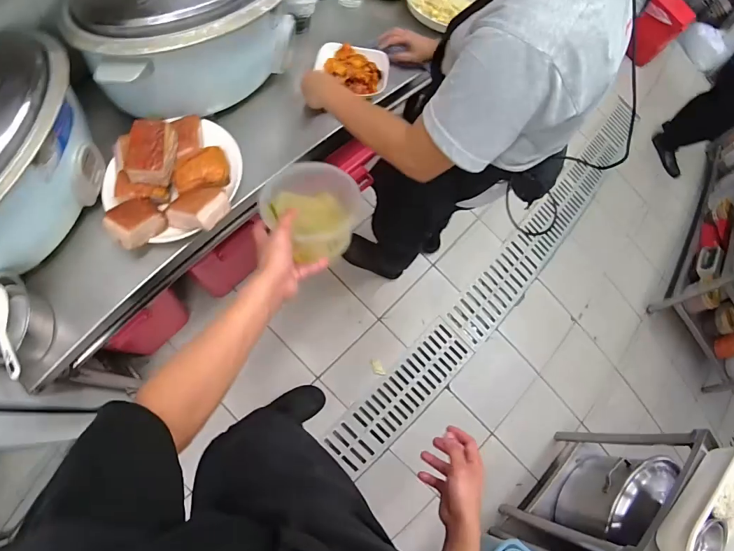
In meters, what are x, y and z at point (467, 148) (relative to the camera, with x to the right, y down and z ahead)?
(0.130, -0.161, 0.529)

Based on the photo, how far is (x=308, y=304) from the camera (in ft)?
4.926

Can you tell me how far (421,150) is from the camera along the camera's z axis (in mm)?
601

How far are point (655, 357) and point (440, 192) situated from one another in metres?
1.606

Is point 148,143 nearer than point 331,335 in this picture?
Yes

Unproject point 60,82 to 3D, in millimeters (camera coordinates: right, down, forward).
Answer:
(-445, -292, 474)

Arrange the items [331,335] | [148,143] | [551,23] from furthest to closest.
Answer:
1. [331,335]
2. [148,143]
3. [551,23]

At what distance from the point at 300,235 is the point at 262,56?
1.195ft

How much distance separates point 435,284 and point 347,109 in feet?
3.385

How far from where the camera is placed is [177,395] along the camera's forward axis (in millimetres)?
385

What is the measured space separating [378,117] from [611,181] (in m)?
1.823

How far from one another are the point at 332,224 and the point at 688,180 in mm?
2389

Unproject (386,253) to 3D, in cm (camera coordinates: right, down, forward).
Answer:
(5.2, -6.0, 117.7)

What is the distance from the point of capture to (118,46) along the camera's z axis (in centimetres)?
52.6

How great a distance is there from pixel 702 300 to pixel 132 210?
6.421 feet

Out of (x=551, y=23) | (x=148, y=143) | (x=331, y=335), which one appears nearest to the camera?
(x=551, y=23)

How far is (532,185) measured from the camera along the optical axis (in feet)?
2.530

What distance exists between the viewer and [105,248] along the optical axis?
67.6 cm

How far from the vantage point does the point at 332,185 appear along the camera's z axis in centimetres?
64.5

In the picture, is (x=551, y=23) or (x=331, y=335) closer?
(x=551, y=23)

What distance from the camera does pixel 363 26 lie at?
1039 millimetres

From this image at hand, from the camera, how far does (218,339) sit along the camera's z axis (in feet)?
1.417
